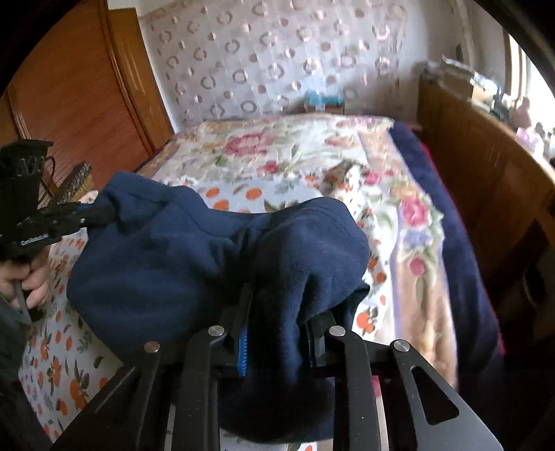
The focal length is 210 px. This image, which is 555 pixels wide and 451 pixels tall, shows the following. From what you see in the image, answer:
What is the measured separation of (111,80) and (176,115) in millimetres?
1223

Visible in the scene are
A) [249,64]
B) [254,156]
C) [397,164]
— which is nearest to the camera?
[397,164]

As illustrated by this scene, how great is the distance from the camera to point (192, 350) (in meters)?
0.069

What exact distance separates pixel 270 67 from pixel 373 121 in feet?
3.439

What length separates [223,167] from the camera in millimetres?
918

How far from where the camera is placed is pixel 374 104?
5.059ft

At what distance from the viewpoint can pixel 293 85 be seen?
159.4cm

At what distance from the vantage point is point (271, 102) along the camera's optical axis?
1.746 metres

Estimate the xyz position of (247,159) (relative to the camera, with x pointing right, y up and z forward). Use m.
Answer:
(-0.116, 0.354, 0.945)

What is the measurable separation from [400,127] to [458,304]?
111.6 cm

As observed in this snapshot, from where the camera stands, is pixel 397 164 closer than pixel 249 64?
Yes

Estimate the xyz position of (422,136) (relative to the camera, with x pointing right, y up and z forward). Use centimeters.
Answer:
(120.4, 85.2, 143.3)

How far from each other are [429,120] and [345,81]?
0.741 meters

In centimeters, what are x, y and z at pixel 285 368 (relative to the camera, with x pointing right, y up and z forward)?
(0.4, -4.9, 8.0)

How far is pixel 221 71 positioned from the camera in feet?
5.126

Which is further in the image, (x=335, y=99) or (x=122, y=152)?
(x=335, y=99)

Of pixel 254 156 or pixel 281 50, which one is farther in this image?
pixel 281 50

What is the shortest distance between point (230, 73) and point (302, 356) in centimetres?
215.5

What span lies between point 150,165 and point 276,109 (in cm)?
127.5

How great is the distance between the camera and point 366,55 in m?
1.237

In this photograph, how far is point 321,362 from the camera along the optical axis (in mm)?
70

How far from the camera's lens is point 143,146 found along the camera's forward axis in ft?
3.871

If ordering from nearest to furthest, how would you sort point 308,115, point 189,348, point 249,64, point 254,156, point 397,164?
point 189,348 → point 397,164 → point 254,156 → point 308,115 → point 249,64
